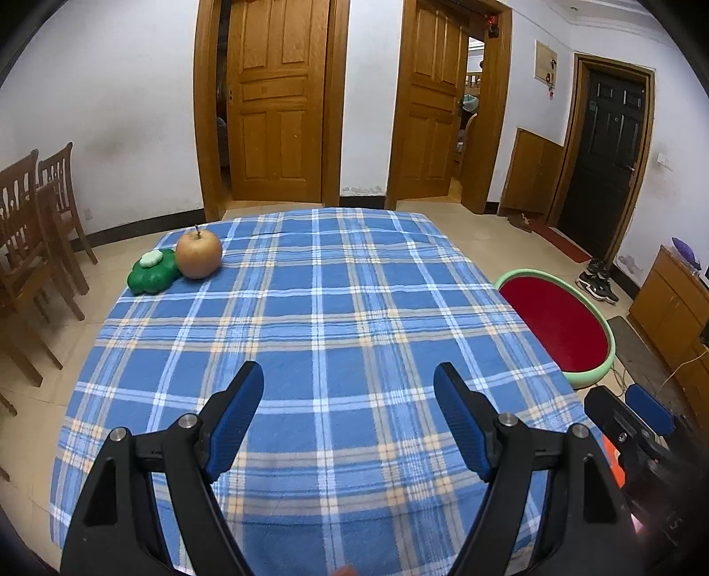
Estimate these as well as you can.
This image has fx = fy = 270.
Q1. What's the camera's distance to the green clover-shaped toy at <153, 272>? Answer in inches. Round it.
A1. 12 inches

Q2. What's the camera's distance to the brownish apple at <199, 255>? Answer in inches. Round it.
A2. 12 inches

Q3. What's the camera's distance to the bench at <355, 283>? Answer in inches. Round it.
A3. 14 inches

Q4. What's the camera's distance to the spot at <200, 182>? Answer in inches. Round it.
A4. 61 inches

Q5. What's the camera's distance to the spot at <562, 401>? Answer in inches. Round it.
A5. 8 inches

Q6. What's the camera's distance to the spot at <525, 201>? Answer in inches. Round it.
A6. 86 inches

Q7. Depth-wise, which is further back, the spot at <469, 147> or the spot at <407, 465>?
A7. the spot at <469, 147>

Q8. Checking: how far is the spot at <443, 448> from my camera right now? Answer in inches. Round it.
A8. 7 inches

